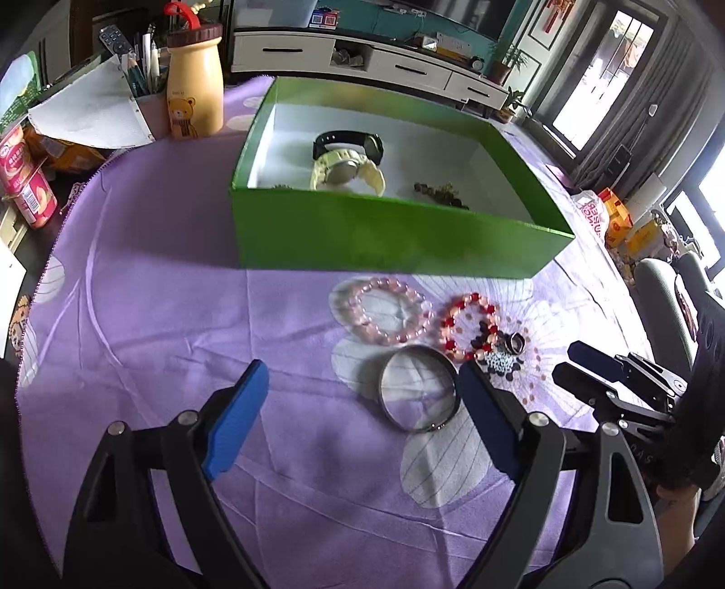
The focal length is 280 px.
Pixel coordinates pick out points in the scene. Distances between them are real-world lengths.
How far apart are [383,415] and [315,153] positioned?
9.62 inches

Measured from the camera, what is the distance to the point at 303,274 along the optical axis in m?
0.196

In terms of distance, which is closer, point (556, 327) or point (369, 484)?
point (369, 484)

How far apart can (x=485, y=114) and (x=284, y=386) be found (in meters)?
2.537

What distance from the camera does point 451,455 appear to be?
153 mm

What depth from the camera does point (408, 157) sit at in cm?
31.3

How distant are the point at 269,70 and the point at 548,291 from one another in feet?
5.901

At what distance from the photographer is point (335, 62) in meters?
1.328

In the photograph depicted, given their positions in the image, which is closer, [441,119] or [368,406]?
[368,406]

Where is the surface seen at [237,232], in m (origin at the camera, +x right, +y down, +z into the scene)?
(-0.075, -0.033, 0.152)

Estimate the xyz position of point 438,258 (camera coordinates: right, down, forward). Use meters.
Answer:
(0.057, -0.022, 0.205)

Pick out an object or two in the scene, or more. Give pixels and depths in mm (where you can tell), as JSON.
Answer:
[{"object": "cream watch", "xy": [347, 175], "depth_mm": 238}, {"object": "yellow bear bottle", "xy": [195, 86], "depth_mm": 197}, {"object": "green box", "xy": [385, 236], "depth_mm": 174}, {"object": "pink bead bracelet", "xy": [383, 315]}, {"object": "silver bangle", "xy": [419, 392]}, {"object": "black band", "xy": [349, 138]}]

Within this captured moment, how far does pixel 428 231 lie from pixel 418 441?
0.135 meters

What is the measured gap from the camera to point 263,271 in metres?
0.188

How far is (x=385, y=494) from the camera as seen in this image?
13.1 cm

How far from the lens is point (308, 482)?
126 millimetres

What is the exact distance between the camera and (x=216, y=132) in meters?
0.264

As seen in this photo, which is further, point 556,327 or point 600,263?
point 600,263
